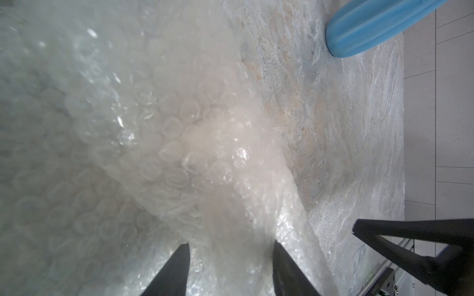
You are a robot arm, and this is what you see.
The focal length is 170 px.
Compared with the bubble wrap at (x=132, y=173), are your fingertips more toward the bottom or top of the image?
Bottom.
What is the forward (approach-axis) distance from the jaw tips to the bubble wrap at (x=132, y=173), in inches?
~0.8 inches.
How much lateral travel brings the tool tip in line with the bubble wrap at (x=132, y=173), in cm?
Left by 5.9 centimetres.
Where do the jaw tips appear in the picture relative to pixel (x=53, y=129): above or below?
Below.
